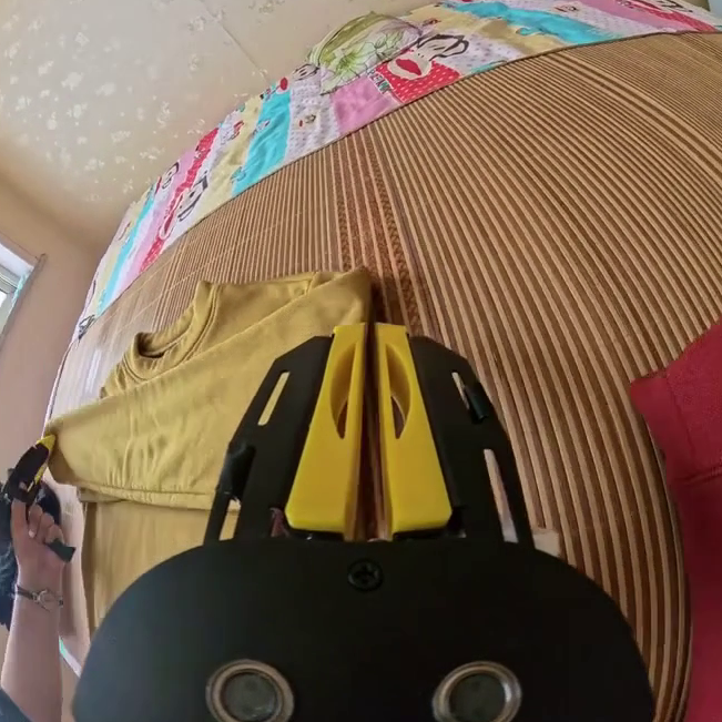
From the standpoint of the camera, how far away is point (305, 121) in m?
0.562

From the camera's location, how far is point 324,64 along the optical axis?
63.6cm

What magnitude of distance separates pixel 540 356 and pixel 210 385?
28.3cm

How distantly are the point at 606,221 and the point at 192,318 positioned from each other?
0.475 metres

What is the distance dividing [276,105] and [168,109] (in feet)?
2.145

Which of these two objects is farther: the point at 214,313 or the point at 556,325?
the point at 214,313

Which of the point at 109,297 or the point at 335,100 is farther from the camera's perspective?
the point at 109,297

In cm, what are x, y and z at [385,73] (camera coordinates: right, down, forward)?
(5.2, -62.1, 48.9)

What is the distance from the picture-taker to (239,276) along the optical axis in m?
0.380

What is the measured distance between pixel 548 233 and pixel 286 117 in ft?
2.496

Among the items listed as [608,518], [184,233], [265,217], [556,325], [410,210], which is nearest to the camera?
[608,518]

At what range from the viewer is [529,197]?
0.222m

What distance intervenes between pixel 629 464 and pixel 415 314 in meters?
0.182

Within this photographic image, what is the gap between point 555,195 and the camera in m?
0.211

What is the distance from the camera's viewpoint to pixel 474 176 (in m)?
0.261

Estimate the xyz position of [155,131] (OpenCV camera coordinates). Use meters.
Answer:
(-0.924, -0.993, 0.948)

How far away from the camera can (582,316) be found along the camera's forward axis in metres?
0.173

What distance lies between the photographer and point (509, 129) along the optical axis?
0.261 metres

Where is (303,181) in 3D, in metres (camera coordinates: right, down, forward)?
(-0.088, -0.267, 0.408)

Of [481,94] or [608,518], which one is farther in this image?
[481,94]

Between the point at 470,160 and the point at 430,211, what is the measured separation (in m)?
0.083

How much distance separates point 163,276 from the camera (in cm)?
53.2

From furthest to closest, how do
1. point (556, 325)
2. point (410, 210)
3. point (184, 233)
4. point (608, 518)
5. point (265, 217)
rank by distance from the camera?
point (184, 233) > point (265, 217) > point (410, 210) > point (556, 325) > point (608, 518)
